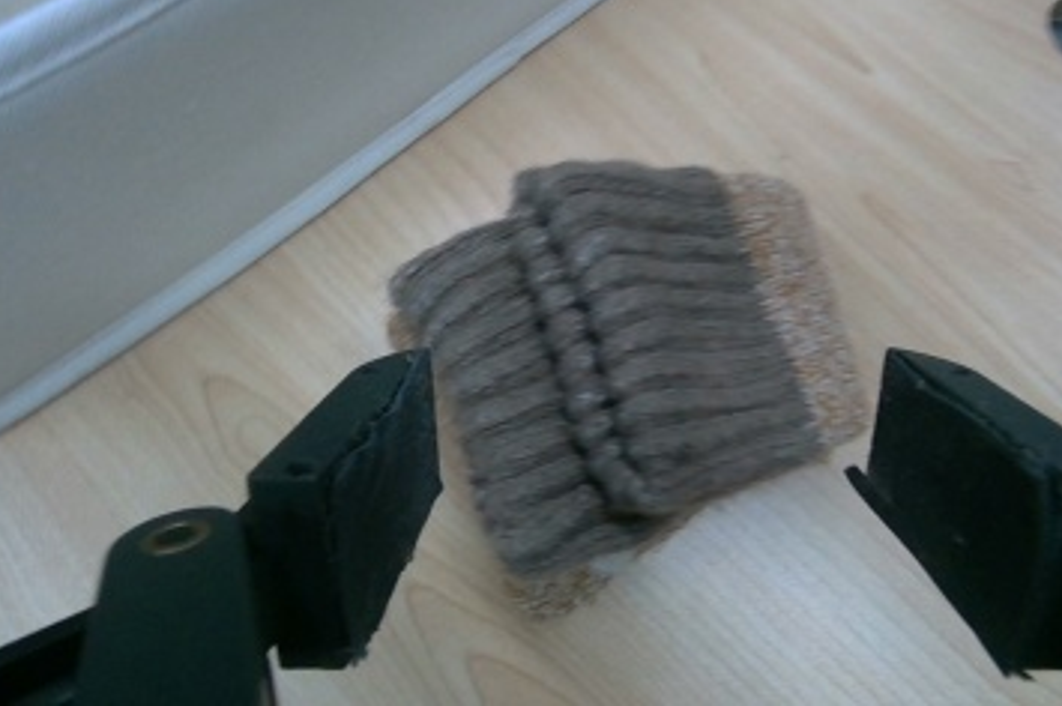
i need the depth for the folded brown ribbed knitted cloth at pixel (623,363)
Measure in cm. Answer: Roughly 14.0 cm from the viewpoint.
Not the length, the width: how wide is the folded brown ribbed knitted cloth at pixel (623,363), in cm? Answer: I'd put it at 8.2 cm.
